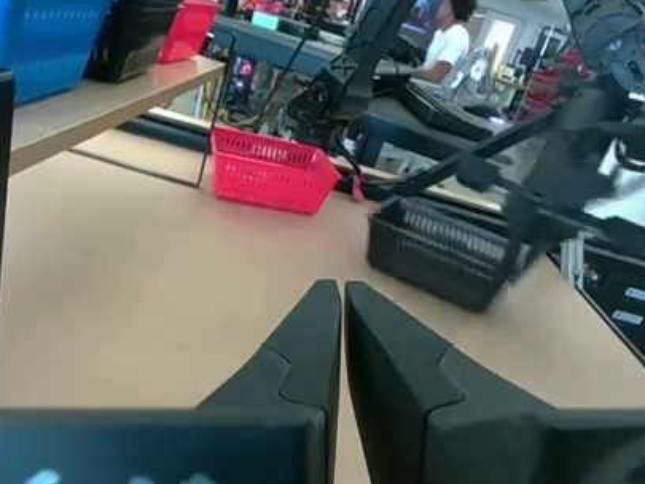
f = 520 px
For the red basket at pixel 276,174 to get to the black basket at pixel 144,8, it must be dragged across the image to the left.
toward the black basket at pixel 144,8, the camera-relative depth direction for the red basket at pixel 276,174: closer
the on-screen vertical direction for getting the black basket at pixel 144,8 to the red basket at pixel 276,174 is down
